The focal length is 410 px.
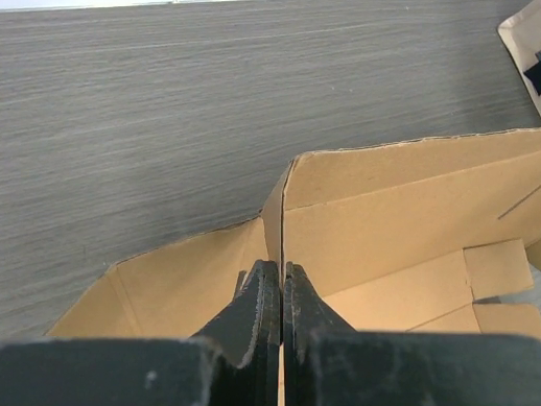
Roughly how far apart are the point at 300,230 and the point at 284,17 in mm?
296

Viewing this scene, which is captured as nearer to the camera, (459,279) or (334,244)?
(334,244)

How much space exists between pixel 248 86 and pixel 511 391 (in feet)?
1.286

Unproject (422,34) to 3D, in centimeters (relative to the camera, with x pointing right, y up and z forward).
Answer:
(18.0, 19.8, 48.2)

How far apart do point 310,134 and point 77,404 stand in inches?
15.30

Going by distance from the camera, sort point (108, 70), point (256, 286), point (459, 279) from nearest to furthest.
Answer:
1. point (256, 286)
2. point (108, 70)
3. point (459, 279)

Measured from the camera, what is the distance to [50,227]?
0.321 m

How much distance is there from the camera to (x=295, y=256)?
245 millimetres

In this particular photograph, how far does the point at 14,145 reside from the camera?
328mm

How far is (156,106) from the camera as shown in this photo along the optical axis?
1.207 feet

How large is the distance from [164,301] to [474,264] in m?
0.308

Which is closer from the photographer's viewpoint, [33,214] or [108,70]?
[33,214]

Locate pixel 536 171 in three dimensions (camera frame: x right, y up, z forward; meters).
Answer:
(0.172, 0.020, 0.257)

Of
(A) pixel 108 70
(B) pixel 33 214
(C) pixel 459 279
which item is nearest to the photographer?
(B) pixel 33 214

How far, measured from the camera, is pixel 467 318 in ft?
1.290

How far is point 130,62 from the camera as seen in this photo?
1.216ft

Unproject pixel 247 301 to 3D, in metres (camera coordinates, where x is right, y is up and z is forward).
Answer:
(-0.006, -0.025, 0.102)

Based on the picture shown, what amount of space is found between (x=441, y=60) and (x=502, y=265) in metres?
0.249

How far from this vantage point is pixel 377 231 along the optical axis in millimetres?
266

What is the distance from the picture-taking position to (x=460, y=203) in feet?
0.877

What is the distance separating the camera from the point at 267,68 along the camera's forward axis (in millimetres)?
410

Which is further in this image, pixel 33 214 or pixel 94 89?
pixel 94 89

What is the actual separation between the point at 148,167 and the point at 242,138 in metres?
0.089
